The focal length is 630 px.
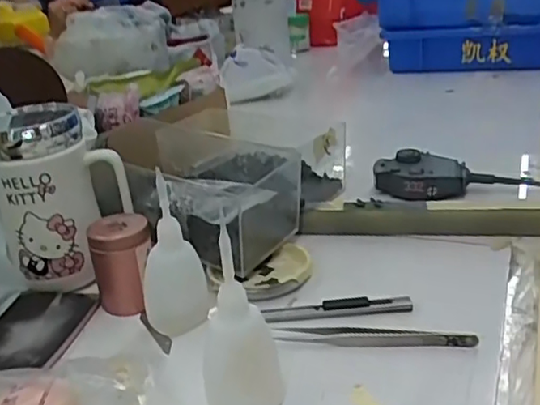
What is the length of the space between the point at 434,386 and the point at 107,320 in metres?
0.24

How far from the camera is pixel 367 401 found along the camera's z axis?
36.0cm

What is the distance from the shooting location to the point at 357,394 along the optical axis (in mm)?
365

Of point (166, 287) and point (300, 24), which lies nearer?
point (166, 287)

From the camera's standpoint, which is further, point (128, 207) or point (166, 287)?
point (128, 207)

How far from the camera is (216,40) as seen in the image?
108.1 cm

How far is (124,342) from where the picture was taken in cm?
43.3

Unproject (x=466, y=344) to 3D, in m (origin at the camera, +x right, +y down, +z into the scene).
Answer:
(0.123, 0.089, 0.397)

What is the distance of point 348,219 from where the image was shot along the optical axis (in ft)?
1.79

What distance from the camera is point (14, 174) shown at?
44.9 centimetres

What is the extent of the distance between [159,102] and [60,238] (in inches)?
9.73

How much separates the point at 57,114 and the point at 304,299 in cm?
23.8

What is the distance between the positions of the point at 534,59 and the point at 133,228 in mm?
844

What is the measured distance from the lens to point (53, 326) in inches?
17.50

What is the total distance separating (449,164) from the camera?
1.987ft

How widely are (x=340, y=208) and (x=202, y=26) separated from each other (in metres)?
0.66

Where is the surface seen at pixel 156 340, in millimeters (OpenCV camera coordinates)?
(-78, 95, 429)

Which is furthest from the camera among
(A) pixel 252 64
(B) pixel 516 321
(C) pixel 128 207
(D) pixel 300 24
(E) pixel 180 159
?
(D) pixel 300 24

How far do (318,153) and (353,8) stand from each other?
2.822ft

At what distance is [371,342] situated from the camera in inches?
15.86

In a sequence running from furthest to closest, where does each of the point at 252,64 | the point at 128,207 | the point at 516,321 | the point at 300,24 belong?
the point at 300,24 → the point at 252,64 → the point at 128,207 → the point at 516,321

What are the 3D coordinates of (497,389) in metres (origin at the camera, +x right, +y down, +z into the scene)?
(0.129, 0.106, 0.361)

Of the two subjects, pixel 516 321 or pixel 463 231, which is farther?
pixel 463 231
